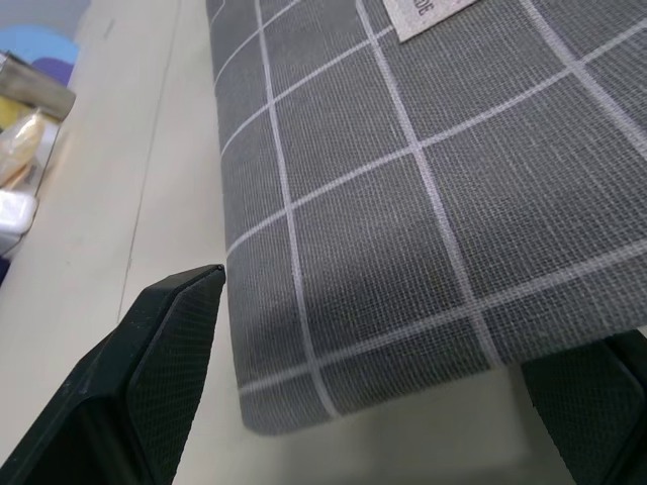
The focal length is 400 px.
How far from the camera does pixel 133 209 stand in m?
0.256

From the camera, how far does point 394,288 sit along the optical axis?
3.12 inches

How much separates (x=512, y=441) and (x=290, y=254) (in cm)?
6.5

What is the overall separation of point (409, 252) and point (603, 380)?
0.038 m

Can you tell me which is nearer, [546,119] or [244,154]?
[546,119]

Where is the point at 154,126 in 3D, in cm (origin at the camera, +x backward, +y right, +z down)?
(-28.1, -12.0, -8.3)

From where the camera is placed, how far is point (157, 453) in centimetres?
6.6

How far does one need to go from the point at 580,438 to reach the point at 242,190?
0.330 ft

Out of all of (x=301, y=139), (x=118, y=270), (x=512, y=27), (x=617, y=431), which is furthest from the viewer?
(x=118, y=270)

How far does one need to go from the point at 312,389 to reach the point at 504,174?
5.8 centimetres

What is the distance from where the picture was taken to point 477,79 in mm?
86

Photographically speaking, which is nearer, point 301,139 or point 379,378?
point 379,378

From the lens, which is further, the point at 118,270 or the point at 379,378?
the point at 118,270

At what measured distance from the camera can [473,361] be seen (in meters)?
0.069

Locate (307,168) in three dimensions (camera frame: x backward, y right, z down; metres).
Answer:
(-0.107, -0.004, -0.020)

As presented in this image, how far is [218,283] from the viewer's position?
9.5cm

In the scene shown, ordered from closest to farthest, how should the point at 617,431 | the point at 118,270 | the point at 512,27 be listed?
the point at 617,431 → the point at 512,27 → the point at 118,270

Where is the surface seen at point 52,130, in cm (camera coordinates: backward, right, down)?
(-47.0, -32.4, -13.5)

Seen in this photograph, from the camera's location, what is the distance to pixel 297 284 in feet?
0.310

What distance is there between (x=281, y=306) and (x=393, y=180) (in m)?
0.039

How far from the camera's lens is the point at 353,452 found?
101 mm

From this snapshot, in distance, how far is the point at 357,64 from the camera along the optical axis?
109 mm

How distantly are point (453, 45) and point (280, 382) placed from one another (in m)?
0.087
